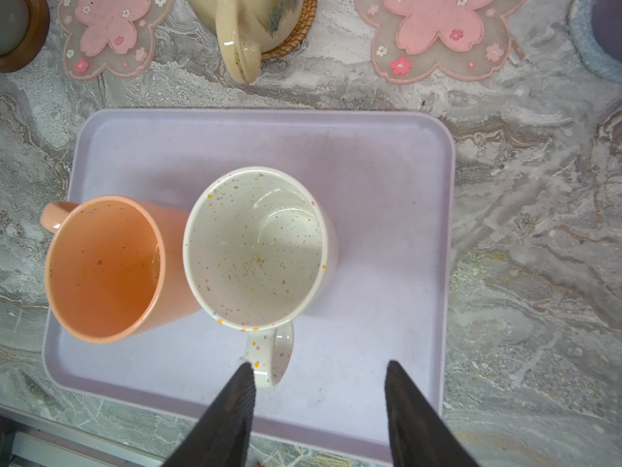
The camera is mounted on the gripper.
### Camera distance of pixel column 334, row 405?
9.0 in

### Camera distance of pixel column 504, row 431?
8.1 in

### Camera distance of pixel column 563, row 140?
8.4 in

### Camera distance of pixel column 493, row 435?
8.1 in

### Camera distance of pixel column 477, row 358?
8.4 in

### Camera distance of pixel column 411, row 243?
8.9 in

